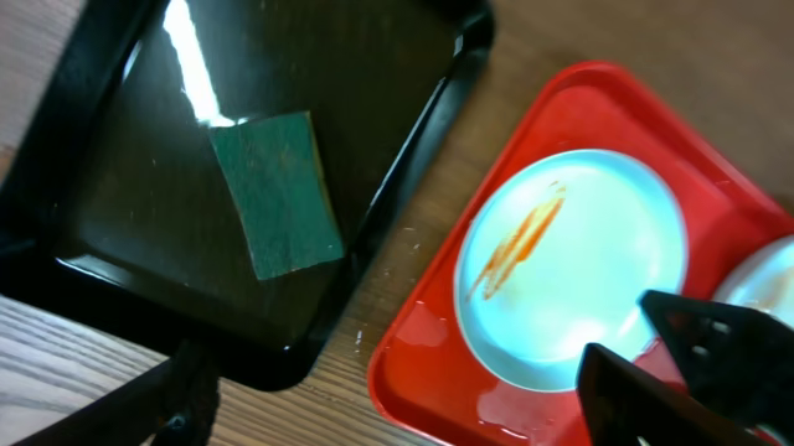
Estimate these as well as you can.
The green sponge lies, in relation to the black tray at <125, 249>, on the right side of it in the image.
The vertical direction in the picture that takes the green sponge to the black tray at <125, 249> is down.
